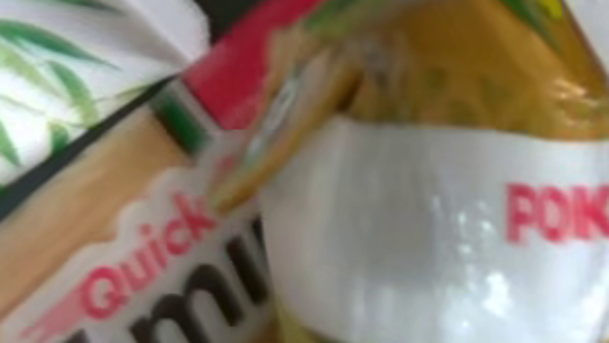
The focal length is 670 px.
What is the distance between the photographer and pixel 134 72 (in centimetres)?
10.2

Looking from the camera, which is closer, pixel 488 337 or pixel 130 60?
pixel 488 337

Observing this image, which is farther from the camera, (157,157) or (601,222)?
(157,157)

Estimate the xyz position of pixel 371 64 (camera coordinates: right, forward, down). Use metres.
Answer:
(0.006, 0.062, -0.010)

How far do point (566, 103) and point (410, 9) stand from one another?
1.7 cm

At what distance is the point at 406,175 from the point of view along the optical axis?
6.0 cm

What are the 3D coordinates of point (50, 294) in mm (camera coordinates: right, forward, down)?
(-33, 94, 16)

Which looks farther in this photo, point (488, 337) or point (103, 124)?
point (103, 124)

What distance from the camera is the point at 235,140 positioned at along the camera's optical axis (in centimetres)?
9.3

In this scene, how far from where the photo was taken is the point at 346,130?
0.204 ft

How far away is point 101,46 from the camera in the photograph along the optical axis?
102 mm

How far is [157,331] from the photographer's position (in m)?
0.09

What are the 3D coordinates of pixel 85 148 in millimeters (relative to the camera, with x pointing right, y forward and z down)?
(-29, 99, -3)

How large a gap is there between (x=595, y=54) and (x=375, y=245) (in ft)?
0.09

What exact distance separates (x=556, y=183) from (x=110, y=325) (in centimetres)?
6.2

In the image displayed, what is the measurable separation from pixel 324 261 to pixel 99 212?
0.04 meters

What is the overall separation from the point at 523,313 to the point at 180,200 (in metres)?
0.05

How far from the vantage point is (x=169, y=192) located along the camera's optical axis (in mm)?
94

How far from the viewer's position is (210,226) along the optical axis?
9.2 centimetres

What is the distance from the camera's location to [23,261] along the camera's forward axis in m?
0.10

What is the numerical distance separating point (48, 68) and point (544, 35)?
6.9 centimetres
